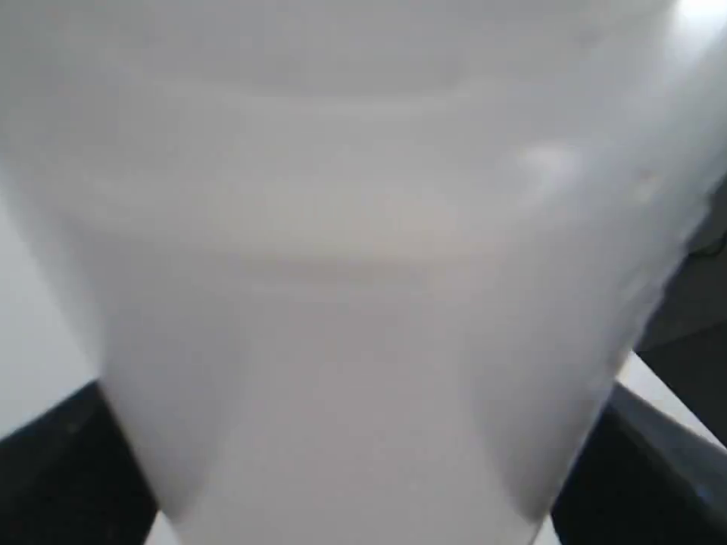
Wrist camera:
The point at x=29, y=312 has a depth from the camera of 39.8 cm.
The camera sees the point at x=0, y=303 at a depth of 39.8 cm.
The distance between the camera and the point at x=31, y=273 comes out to 41.9 cm.
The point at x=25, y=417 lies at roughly 35.2 cm from the camera.
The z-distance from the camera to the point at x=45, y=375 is 37.1 cm.
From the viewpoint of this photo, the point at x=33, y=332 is 39.0 cm away.
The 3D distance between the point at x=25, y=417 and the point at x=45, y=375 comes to 2.7 cm.
